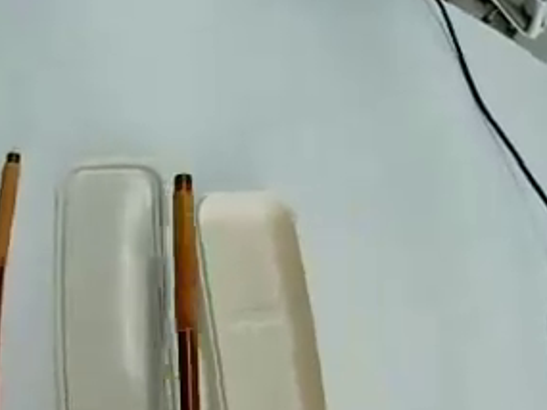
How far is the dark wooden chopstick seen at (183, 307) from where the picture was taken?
0.125 m
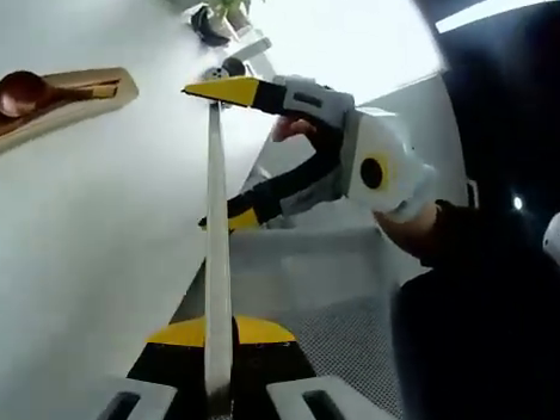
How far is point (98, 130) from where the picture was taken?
0.214 m
